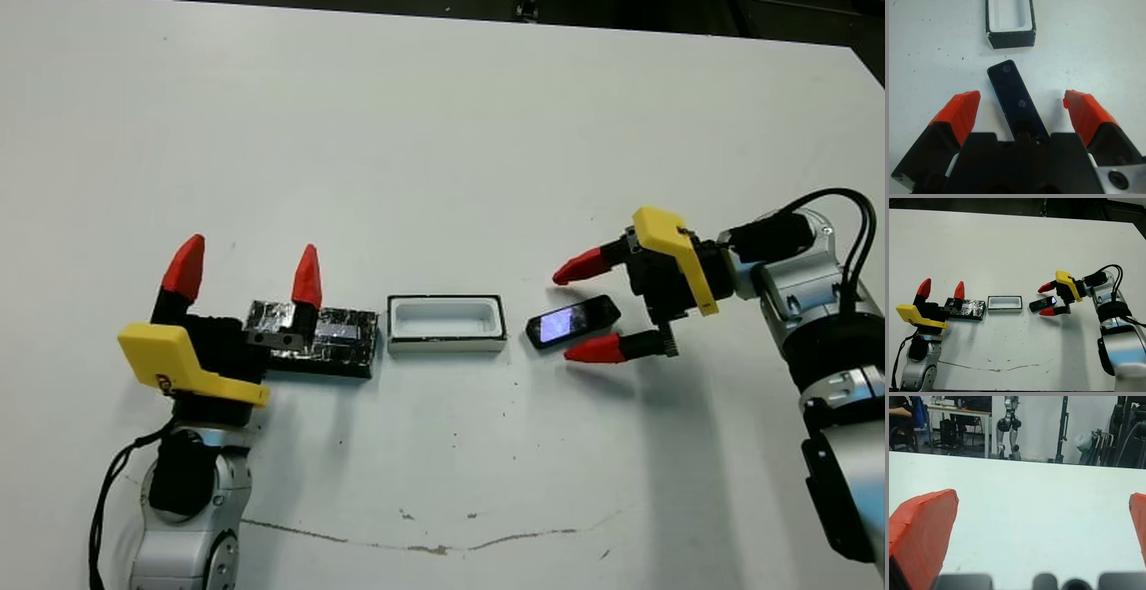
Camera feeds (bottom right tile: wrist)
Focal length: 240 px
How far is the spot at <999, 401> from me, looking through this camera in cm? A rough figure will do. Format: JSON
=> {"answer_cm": 333}
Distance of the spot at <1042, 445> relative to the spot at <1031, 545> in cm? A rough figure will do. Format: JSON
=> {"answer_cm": 319}
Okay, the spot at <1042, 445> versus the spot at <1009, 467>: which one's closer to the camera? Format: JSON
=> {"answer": "spot at <1009, 467>"}
